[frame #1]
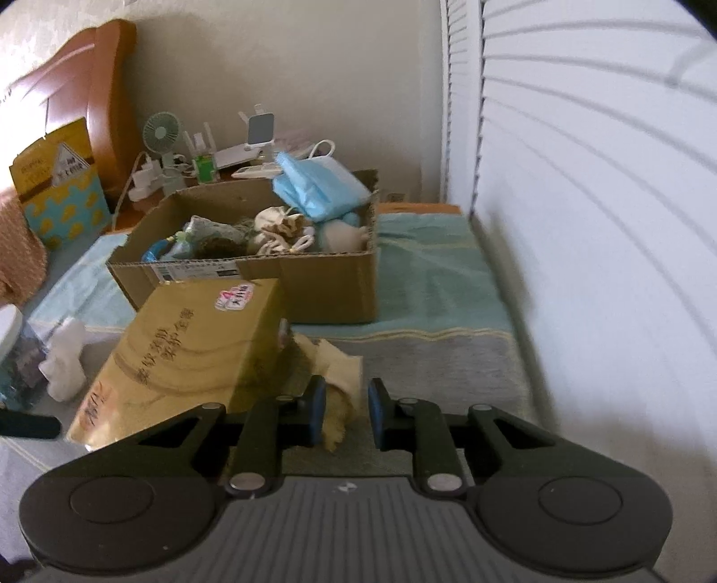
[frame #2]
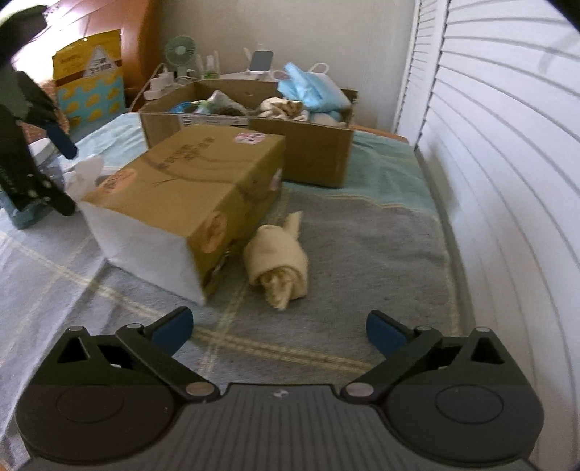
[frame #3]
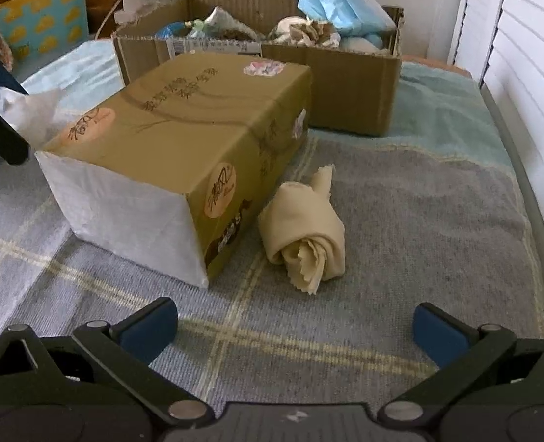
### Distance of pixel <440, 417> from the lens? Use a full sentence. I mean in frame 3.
The camera is separated from pixel <440, 417> by 2 inches.

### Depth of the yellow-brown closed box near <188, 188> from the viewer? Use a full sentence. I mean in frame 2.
The camera is separated from the yellow-brown closed box near <188, 188> by 6 inches.

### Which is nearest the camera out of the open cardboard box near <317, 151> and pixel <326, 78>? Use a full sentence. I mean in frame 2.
Of the open cardboard box near <317, 151> and pixel <326, 78>, nearest the camera position is the open cardboard box near <317, 151>.

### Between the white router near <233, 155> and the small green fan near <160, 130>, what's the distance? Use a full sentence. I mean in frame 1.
Measured point to point, the white router near <233, 155> and the small green fan near <160, 130> are 8 inches apart.

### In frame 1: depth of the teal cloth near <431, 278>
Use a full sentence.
The camera sees the teal cloth near <431, 278> at a depth of 11 inches.

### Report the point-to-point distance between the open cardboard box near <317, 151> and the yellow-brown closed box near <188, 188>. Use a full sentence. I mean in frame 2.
distance from the open cardboard box near <317, 151> to the yellow-brown closed box near <188, 188> is roughly 5 inches

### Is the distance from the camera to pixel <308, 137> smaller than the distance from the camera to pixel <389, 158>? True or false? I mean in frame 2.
true

